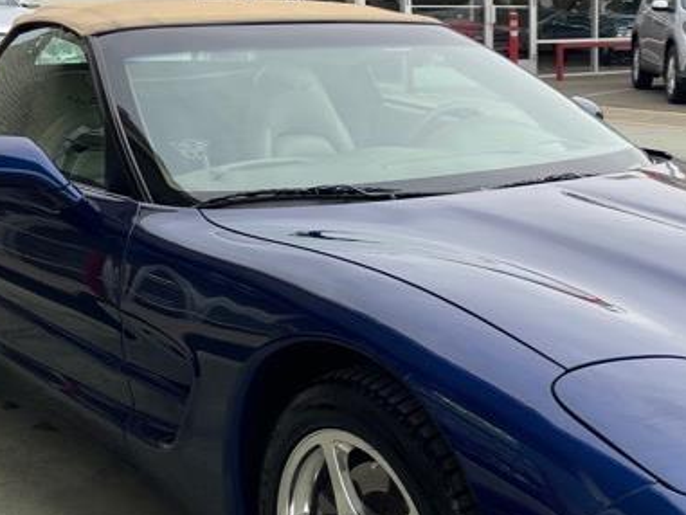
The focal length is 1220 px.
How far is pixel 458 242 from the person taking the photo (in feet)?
8.10

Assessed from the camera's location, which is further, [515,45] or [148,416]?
[515,45]

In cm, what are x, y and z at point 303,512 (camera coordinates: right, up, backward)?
(-8, -50, -240)

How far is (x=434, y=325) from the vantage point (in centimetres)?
206

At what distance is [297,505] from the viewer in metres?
2.40

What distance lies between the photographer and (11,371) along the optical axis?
340 cm

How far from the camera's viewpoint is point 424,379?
1995mm

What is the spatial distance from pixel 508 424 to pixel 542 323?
258 mm

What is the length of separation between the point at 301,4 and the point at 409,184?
1.18m

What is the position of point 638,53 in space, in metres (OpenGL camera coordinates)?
(4.04, 2.80, -16.50)

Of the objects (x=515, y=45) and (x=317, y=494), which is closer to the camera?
(x=317, y=494)

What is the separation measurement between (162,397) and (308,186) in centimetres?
61

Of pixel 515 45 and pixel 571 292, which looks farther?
pixel 515 45

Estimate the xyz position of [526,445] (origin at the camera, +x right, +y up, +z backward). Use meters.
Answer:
(0.28, -0.28, -1.81)

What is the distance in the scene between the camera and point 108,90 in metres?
3.13

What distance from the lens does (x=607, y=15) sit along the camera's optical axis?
69.5 ft

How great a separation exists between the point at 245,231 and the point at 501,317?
0.76 metres

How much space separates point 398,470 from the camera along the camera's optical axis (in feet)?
6.79

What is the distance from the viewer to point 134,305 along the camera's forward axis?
2.76 meters

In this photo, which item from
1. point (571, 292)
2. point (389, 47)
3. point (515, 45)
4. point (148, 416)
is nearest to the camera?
point (571, 292)

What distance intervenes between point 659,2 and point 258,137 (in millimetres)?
13728

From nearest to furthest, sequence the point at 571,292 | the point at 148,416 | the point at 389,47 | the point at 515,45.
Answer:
1. the point at 571,292
2. the point at 148,416
3. the point at 389,47
4. the point at 515,45

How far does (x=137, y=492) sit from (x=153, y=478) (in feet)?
2.41
